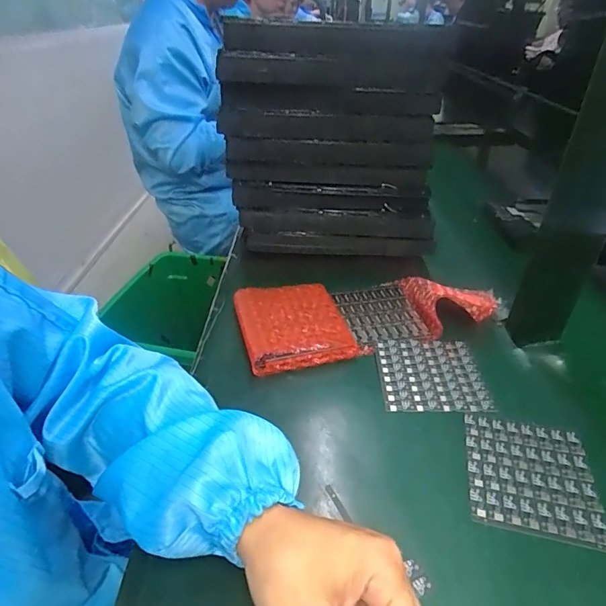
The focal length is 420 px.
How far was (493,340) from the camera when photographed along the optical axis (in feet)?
1.565

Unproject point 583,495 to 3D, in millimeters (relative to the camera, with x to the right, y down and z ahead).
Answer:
(215, 147, 324)

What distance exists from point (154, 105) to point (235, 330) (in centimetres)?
66.8

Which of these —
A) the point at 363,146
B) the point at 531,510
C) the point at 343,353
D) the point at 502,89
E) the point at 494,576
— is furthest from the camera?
the point at 502,89

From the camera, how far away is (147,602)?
26.7cm

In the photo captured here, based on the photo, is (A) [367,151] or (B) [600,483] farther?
(A) [367,151]

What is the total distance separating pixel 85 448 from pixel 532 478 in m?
0.353

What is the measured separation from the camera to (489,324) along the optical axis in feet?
1.628

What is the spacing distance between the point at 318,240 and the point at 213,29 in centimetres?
72.3

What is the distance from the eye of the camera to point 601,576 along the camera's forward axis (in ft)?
0.918

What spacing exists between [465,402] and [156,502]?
28.5 centimetres

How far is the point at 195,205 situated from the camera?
111.2 cm

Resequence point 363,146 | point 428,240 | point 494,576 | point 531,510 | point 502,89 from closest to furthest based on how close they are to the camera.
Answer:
1. point 494,576
2. point 531,510
3. point 363,146
4. point 428,240
5. point 502,89

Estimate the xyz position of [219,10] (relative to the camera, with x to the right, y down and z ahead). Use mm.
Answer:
(-194, -679, 981)

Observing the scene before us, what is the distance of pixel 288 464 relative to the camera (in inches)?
11.39

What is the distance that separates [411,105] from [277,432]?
0.376 metres

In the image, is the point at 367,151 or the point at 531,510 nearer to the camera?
the point at 531,510

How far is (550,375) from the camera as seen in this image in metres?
0.428

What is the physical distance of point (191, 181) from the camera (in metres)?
1.081

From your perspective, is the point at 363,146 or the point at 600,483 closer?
the point at 600,483

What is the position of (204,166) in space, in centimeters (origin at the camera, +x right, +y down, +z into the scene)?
(-23.7, -32.7, 101.8)

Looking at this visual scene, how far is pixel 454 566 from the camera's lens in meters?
0.286

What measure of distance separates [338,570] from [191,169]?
96.8cm
